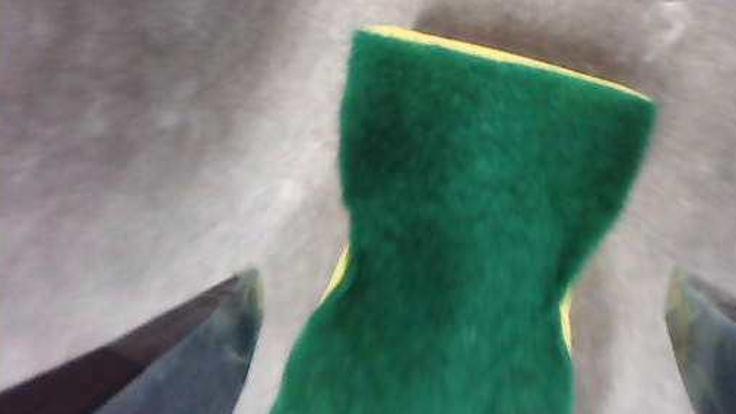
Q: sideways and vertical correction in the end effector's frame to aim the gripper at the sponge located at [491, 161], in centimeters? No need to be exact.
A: 1 centimeter to the right, 2 centimeters up
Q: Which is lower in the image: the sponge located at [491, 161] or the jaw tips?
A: the jaw tips
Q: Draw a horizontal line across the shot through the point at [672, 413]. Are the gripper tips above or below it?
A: above
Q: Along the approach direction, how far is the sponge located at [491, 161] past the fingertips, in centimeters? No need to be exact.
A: 2 centimeters
